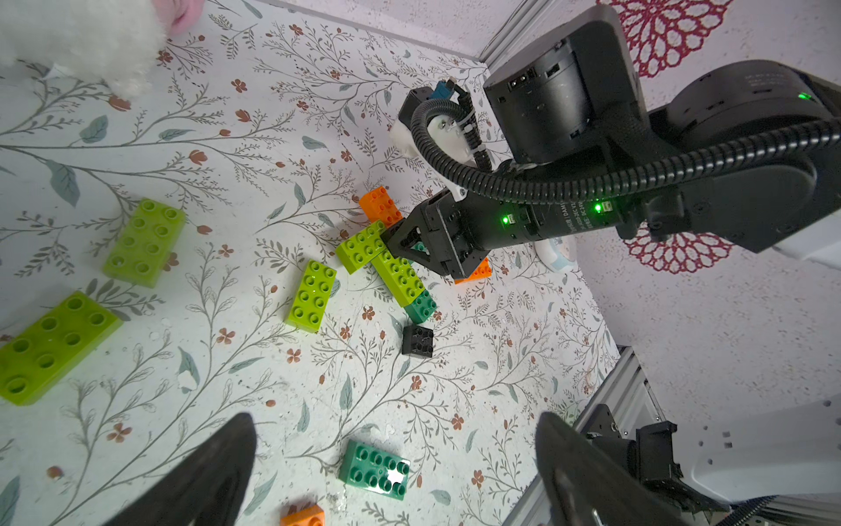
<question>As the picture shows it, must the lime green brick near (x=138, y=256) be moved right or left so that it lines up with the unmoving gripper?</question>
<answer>Right</answer>
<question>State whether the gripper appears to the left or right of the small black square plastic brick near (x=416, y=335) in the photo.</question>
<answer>Left</answer>
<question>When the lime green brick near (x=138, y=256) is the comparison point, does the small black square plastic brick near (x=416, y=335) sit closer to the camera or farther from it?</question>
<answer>Farther</answer>
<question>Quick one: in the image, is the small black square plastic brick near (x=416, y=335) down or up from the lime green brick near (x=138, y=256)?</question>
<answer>Down</answer>
